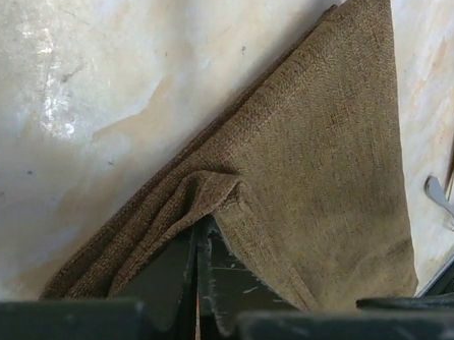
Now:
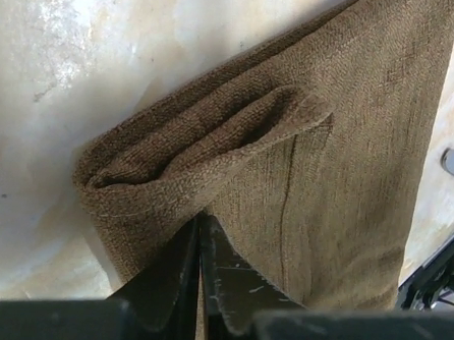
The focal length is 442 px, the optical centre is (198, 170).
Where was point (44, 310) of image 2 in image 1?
on the gripper
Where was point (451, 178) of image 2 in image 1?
[436, 207]
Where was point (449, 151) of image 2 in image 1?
[431, 178]
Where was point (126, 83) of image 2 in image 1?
[143, 74]
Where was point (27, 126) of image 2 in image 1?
[55, 105]
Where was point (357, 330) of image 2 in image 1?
on the gripper
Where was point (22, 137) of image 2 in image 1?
[50, 115]
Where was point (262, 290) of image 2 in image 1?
on the gripper
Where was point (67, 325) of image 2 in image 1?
on the gripper
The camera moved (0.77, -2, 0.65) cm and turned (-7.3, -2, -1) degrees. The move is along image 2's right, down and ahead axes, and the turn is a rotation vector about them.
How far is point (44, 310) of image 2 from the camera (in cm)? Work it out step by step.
Same point in image 1: it moves with the camera, so can't triangulate
Depth ≈ 3.3 cm
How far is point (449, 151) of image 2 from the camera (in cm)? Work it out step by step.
Same point in image 1: (431, 178)
Lens distortion: small
Without the rotation = (431, 178) rotated by (7.3, 2, 1) degrees = (453, 125)
Disparity in y = 125 − 151 = -26 px
Pixels from centre = 125 − 170 = -45 px
Depth = (focal length × move down − pixels from centre × move ahead) ÷ disparity = (442 × (-2) − (-45) × 0.65) ÷ (-26) = (-884 − (-29.25)) ÷ (-26) = -854.75 ÷ (-26) = 32.9 cm
